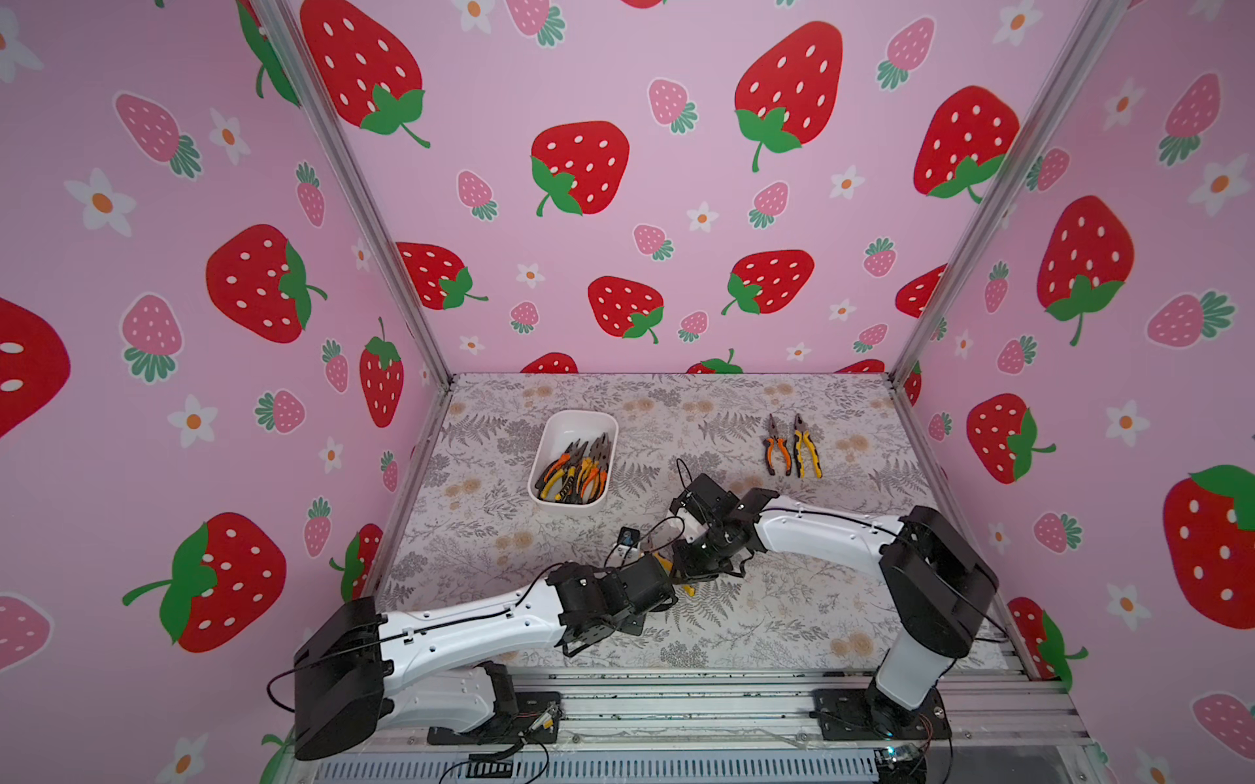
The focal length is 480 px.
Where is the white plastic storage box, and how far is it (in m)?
(561, 429), 1.079 m
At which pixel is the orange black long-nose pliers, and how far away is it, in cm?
(774, 438), 109.4 cm
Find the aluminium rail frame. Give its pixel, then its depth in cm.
(719, 728), 74.6 cm
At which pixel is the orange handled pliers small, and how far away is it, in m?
(599, 472), 1.010 m
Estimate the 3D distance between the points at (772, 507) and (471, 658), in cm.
39.7
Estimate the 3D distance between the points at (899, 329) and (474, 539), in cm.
108.8
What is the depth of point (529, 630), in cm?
50.6
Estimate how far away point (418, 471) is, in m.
1.105
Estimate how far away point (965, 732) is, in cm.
74.0
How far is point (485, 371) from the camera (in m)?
1.242
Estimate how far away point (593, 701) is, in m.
0.782
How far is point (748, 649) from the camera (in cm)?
82.3
